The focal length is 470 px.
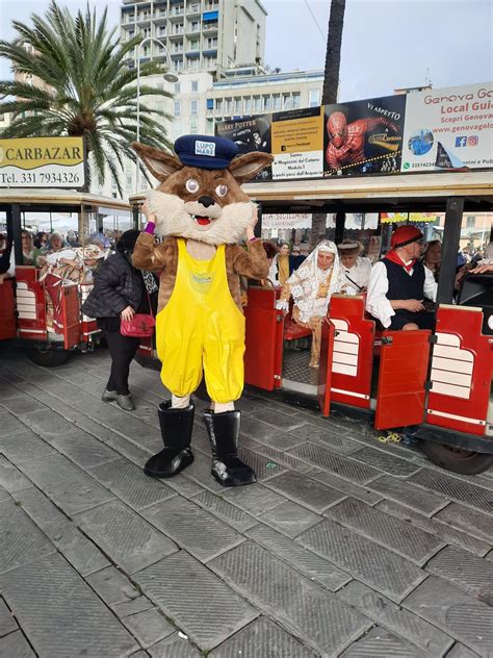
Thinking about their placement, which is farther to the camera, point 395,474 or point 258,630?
point 395,474

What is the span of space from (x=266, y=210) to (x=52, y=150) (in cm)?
278

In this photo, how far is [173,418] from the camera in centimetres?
341

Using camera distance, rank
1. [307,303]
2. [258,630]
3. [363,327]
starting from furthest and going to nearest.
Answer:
1. [307,303]
2. [363,327]
3. [258,630]

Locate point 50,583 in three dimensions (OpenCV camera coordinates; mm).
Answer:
(-965, 1251, 2326)

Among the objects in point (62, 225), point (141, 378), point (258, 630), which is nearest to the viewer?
point (258, 630)

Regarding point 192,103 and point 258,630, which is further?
point 192,103

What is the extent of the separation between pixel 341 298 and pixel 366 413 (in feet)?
3.14

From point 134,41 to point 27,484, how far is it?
14.5 metres

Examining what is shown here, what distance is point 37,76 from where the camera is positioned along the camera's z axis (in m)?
13.8

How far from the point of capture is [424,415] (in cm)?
351

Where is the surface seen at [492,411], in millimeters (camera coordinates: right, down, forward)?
(1688, 567, 3244)

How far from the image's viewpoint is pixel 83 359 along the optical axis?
6.37 meters

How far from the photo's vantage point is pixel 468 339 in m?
3.28

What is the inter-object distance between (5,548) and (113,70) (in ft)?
48.8

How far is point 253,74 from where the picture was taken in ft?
183

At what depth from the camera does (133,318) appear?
4539mm

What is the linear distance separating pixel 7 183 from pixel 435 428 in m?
5.60

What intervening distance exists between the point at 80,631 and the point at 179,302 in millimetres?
1905

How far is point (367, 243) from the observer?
7074mm

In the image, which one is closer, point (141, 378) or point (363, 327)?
point (363, 327)

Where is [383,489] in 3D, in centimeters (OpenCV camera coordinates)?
(95, 112, 329)

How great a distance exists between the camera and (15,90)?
45.2 feet
